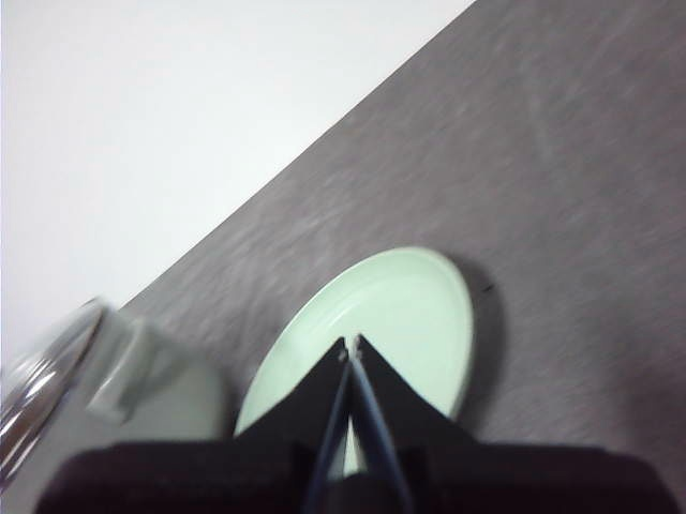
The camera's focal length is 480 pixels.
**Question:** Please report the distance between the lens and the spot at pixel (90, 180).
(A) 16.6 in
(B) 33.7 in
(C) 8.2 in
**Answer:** (B)

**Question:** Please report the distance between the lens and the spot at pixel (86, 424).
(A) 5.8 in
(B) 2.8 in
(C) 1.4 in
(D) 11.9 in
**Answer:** (D)

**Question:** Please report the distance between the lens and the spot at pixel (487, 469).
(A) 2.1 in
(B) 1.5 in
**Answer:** (A)

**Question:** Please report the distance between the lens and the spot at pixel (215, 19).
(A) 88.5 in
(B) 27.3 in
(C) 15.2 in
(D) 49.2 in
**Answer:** (B)

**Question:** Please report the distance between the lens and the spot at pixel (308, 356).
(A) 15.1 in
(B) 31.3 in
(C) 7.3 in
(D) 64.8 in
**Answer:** (A)

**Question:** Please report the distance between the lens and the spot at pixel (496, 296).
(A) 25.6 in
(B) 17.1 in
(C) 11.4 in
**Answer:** (C)

